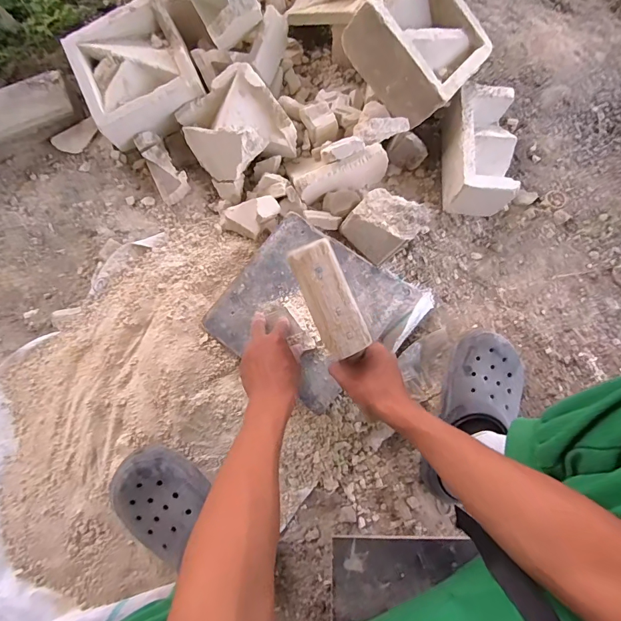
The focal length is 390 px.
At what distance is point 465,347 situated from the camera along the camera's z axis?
2.071 ft

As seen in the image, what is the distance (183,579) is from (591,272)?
77.5cm

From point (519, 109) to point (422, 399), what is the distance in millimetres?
596

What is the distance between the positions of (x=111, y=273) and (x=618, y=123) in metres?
1.015

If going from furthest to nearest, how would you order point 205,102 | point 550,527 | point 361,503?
point 205,102 → point 361,503 → point 550,527

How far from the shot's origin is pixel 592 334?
67.6 centimetres

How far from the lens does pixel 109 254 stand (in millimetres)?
695

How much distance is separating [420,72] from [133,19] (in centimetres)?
52.7

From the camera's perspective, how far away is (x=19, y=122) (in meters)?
0.718

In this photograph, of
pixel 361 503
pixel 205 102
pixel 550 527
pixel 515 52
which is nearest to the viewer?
pixel 550 527

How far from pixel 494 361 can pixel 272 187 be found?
468 mm

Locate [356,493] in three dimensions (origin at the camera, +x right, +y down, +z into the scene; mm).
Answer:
(74, 295, 632)

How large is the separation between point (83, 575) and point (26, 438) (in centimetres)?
22.9

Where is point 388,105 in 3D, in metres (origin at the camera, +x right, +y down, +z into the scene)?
(0.140, -0.369, 0.705)

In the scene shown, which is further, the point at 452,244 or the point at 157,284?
the point at 452,244

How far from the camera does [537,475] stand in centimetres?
34.9

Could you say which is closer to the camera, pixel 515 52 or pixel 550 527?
pixel 550 527

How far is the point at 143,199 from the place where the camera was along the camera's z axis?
73.7cm

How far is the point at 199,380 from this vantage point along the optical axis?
0.598 meters

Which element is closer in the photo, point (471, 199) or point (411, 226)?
point (411, 226)

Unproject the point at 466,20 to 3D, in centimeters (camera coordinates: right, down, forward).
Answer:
(27.0, -50.3, 67.9)

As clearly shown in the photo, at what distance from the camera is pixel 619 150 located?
0.758 m

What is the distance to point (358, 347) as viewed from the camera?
0.474m
